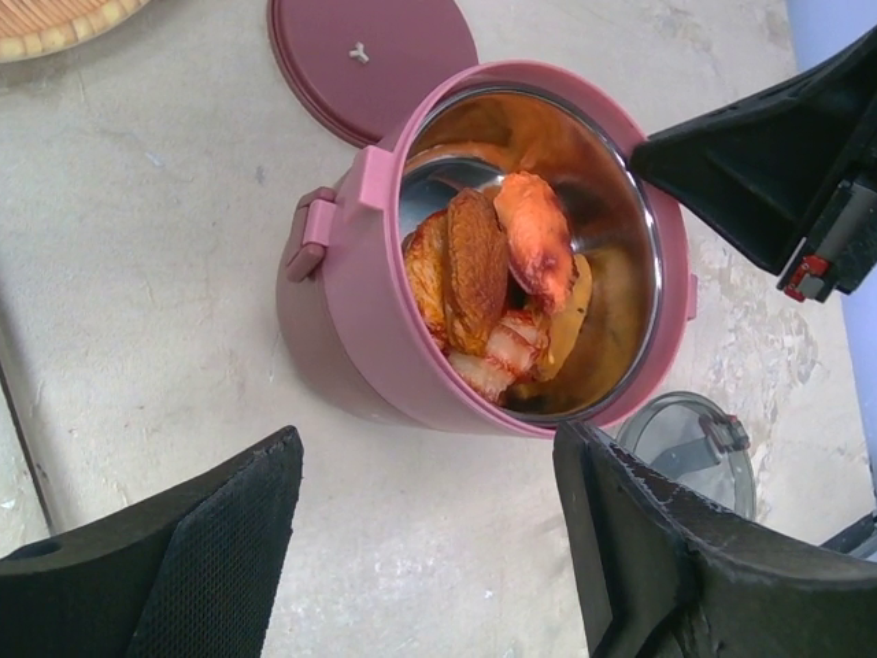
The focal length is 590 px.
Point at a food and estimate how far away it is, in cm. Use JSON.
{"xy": [528, 206], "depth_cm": 25.9}
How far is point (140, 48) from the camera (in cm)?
30.3
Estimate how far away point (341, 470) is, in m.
0.34
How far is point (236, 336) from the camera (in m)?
0.31
